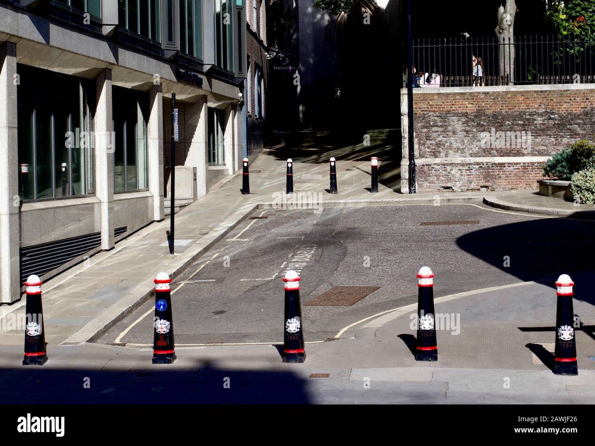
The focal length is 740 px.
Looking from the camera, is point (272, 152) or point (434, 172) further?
point (272, 152)

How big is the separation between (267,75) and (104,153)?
2346cm

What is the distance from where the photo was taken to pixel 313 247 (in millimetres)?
15906

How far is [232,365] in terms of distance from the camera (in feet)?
27.7

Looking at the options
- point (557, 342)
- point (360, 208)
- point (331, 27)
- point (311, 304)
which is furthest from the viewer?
point (331, 27)

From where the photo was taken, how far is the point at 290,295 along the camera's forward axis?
27.5 feet

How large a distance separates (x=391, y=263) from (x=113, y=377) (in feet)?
23.2

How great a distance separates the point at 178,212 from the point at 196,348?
40.7 feet

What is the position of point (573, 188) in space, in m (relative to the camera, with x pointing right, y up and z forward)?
(6.92, 0.87, 18.67)

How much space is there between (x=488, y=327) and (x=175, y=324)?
15.2 feet

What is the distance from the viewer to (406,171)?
22.8m

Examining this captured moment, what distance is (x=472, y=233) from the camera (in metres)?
16.2

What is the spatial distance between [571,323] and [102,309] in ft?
24.2

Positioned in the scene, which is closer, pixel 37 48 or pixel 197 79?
pixel 37 48

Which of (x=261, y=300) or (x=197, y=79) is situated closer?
(x=261, y=300)

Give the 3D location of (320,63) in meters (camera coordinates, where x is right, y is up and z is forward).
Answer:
(1.38, 9.64, 44.88)

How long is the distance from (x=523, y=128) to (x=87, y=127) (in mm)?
13138

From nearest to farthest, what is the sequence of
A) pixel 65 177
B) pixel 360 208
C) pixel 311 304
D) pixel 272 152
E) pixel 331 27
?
pixel 311 304 < pixel 65 177 < pixel 360 208 < pixel 272 152 < pixel 331 27

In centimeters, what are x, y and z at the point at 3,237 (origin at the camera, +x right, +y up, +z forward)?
(-493, -24, 1249)

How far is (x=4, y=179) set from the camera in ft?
41.0

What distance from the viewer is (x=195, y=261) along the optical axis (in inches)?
613

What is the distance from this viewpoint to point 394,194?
22.5 m

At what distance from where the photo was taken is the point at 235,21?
92.9ft
